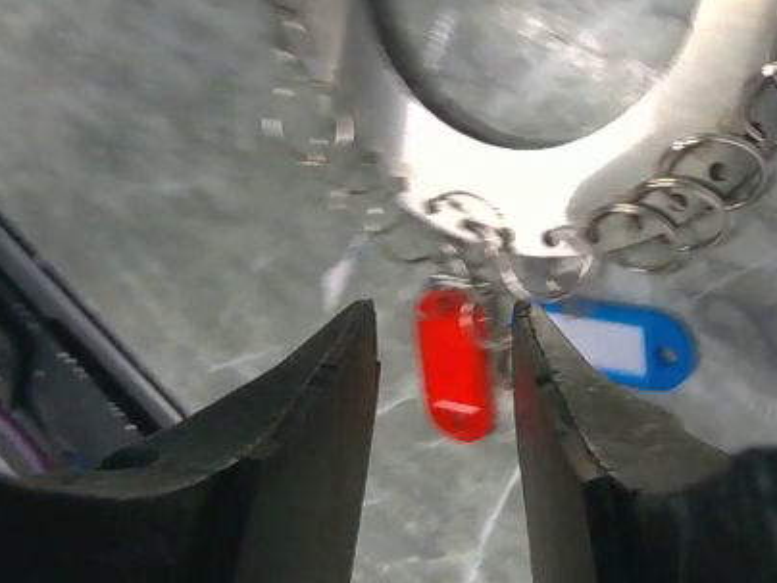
From the camera's view, which side of the red-tagged key at (451, 326) should you push, left or right, to slide it toward the blue tag at (643, 349)?
left

If the blue tag at (643, 349) and the red-tagged key at (451, 326) were both pushed rightward across the camera's view, which of the blue tag at (643, 349) or the red-tagged key at (451, 326) would be in the lead?
the blue tag

